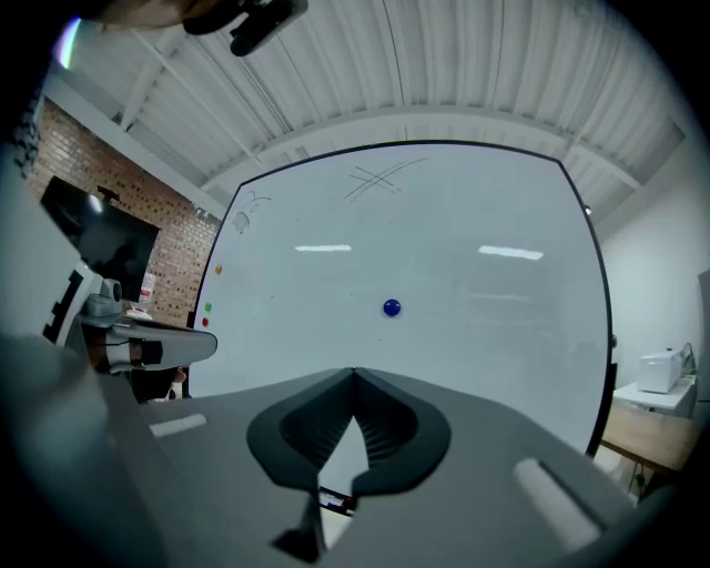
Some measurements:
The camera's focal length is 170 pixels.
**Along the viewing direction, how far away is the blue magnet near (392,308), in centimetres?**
About 28.5 cm from the camera.

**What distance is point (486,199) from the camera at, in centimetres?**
It's 29.2 cm away.

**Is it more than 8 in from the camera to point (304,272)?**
Yes.

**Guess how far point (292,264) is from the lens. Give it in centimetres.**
The depth is 37.9 cm.

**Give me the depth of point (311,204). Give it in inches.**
Around 16.6 in.

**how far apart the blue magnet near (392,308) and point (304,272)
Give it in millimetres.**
The distance is about 205 mm.

